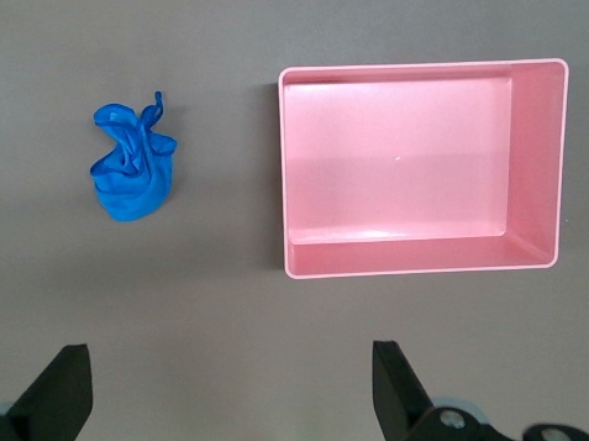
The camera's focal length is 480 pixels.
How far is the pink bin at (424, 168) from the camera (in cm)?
57.5
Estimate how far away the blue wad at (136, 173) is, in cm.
61.9
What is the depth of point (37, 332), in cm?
67.4
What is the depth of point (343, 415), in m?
0.699
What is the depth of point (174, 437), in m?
0.703
